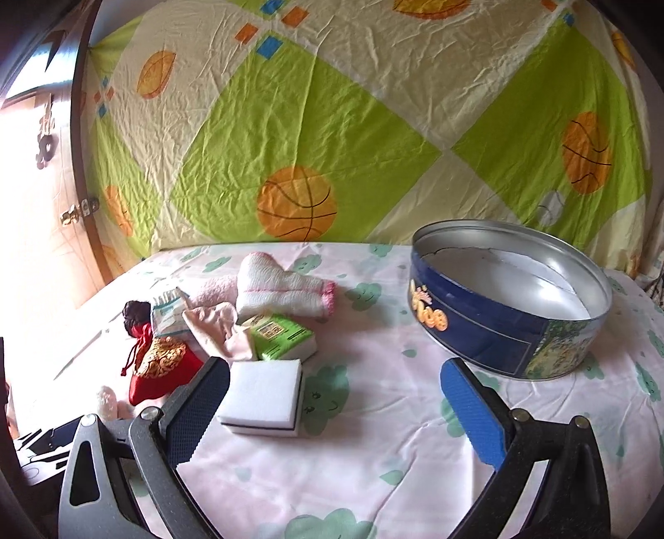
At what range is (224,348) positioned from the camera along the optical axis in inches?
8.27

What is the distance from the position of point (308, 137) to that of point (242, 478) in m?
0.418

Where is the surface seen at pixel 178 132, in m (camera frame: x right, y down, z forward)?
(-0.314, -0.306, 0.371)

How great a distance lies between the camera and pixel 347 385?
0.196 m

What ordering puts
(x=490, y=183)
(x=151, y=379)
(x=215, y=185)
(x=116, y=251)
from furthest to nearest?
(x=116, y=251) → (x=215, y=185) → (x=490, y=183) → (x=151, y=379)

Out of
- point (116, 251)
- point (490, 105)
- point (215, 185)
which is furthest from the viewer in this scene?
point (116, 251)

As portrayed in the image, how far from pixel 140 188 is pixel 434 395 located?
700 millimetres

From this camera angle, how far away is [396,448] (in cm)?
14.2

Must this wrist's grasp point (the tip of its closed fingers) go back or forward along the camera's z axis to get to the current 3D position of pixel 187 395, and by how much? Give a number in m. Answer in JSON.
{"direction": "back", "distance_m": 0.055}

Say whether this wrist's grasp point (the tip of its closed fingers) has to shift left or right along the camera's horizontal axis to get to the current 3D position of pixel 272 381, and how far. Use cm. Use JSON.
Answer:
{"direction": "left", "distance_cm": 4.6}

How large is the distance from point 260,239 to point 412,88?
388 mm

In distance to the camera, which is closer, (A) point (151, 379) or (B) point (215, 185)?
(A) point (151, 379)

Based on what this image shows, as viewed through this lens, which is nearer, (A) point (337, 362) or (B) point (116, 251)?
(A) point (337, 362)

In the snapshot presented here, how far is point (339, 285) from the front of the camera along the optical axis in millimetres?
342

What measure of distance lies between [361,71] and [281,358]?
38.6 cm

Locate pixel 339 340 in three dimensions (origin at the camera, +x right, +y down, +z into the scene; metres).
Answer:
(0.005, 0.053, 0.246)

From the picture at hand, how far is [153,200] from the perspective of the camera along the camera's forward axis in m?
0.471

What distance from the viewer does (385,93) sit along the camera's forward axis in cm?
28.4

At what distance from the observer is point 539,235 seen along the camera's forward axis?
0.299 meters

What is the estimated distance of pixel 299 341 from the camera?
212mm

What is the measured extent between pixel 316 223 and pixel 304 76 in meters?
0.258

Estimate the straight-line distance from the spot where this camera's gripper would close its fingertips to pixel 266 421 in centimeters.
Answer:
7.1

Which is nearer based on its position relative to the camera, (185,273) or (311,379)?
(311,379)

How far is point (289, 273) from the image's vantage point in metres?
0.285

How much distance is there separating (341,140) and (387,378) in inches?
12.86

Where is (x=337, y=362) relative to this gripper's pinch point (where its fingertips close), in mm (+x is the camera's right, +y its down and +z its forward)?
(1, 32, 92)

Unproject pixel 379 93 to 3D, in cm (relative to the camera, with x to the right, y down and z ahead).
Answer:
(6.4, -27.6, 28.6)
